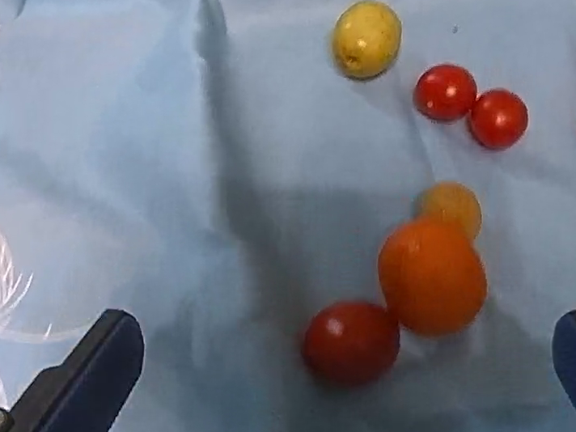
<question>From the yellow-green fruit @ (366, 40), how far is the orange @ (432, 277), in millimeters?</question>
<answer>127</answer>
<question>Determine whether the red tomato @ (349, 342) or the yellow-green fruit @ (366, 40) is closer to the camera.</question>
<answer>red tomato</answer>
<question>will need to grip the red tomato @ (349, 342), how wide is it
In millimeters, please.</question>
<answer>32</answer>
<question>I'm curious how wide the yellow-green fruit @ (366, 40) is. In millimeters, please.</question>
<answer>36</answer>
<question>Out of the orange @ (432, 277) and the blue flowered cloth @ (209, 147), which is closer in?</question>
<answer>orange</answer>
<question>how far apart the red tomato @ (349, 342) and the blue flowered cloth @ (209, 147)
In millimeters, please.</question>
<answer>88</answer>
